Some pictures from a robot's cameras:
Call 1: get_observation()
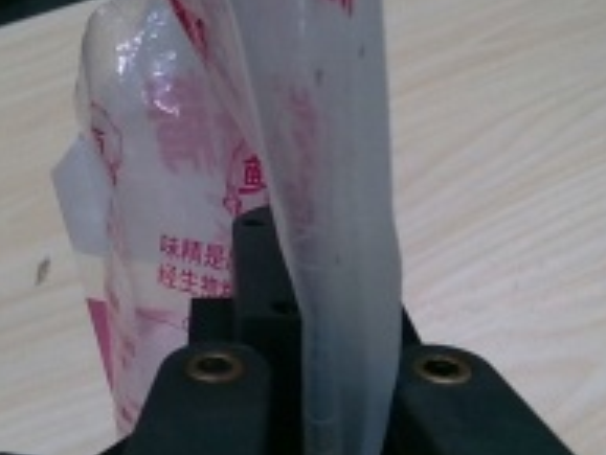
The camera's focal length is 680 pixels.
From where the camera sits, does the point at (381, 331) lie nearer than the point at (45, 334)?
Yes
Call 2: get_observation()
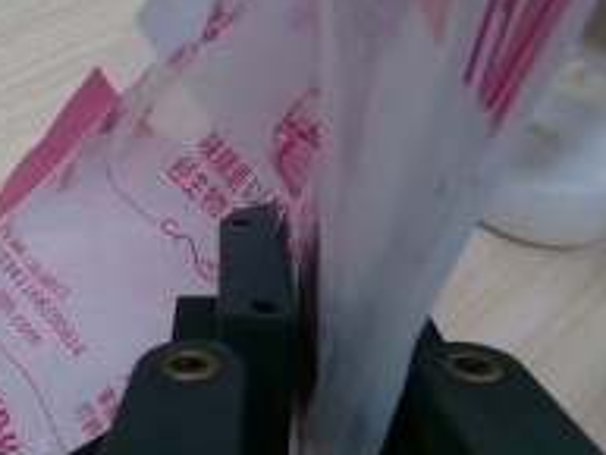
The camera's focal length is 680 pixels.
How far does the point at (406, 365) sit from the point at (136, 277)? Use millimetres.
Approximately 75 millimetres
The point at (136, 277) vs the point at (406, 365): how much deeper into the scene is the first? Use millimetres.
Approximately 60 millimetres
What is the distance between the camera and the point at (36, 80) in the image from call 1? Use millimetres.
Approximately 402 millimetres
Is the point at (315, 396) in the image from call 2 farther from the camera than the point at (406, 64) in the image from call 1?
No
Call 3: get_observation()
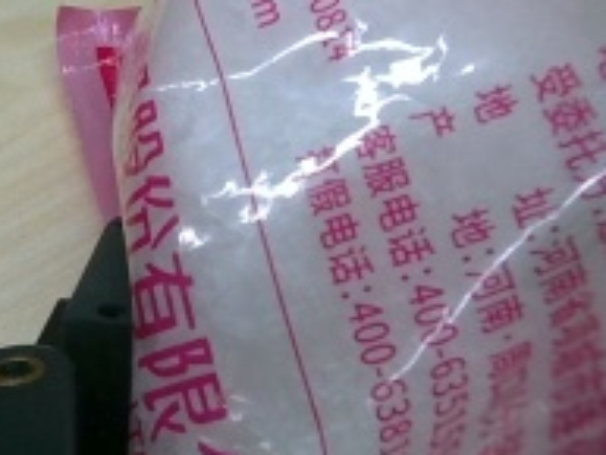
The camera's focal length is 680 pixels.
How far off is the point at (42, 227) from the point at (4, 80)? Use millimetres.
Approximately 41 millimetres
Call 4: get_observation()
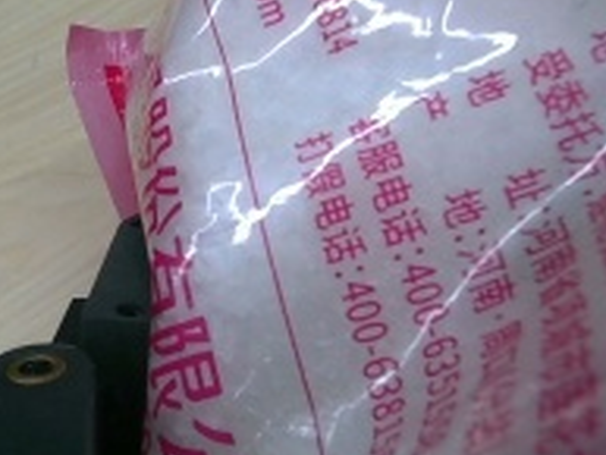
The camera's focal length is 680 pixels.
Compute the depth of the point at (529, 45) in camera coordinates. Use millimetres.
Approximately 84 millimetres
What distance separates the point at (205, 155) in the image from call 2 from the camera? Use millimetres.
Approximately 131 millimetres
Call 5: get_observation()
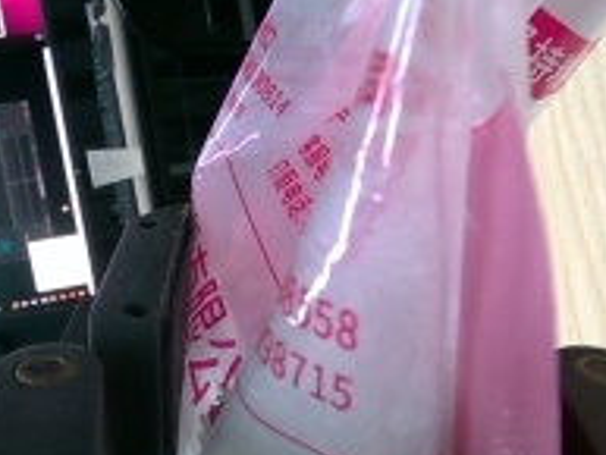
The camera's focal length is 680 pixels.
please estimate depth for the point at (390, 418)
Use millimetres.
Approximately 67 millimetres
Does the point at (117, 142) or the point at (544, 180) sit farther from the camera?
The point at (117, 142)
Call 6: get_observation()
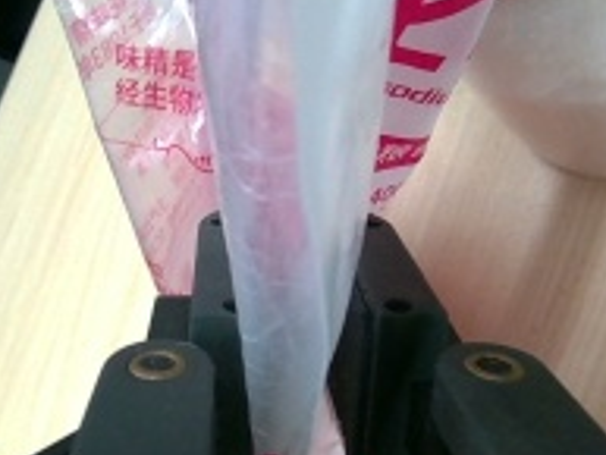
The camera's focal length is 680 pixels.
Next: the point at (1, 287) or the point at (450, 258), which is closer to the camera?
The point at (450, 258)
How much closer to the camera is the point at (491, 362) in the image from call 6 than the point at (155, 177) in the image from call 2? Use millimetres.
59 millimetres
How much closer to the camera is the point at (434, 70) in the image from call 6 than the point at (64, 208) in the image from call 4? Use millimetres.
83 millimetres
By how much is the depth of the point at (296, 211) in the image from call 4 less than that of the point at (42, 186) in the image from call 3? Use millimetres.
49 millimetres
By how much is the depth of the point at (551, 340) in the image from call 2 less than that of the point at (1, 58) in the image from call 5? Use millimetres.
1599 millimetres
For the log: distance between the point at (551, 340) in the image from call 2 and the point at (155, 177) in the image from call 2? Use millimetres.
Approximately 142 millimetres
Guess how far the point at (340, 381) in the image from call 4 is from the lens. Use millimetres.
Approximately 76 millimetres
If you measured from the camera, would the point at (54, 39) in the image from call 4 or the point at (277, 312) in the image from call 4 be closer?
The point at (277, 312) in the image from call 4
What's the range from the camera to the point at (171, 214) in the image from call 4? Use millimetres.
Approximately 85 millimetres
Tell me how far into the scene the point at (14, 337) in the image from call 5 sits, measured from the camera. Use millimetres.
Approximately 2016 millimetres
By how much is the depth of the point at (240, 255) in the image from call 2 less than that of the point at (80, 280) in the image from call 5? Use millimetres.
1799 millimetres
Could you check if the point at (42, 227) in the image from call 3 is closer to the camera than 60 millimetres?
No
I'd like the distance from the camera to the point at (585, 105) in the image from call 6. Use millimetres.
Approximately 136 millimetres
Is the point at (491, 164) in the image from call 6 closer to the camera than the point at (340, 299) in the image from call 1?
No
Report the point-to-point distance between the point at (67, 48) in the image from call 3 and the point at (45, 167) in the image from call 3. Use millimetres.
Approximately 29 millimetres
